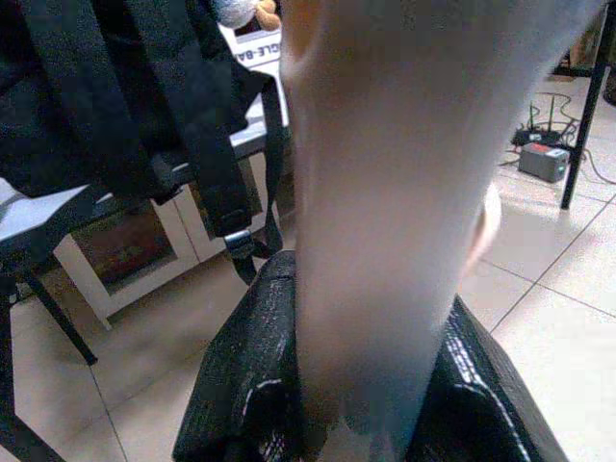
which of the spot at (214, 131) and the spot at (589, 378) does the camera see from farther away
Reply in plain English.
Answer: The spot at (589, 378) is more distant.
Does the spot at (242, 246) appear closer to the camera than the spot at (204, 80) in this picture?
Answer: No.
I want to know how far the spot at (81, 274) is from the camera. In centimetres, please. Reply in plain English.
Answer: 107.6 centimetres, roughly.
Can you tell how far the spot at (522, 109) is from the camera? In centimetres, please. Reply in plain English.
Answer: Around 4.6 centimetres.
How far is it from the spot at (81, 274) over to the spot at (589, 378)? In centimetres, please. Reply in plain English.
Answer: 129.0 centimetres
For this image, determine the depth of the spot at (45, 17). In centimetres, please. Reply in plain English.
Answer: Looks like 25.0 centimetres.
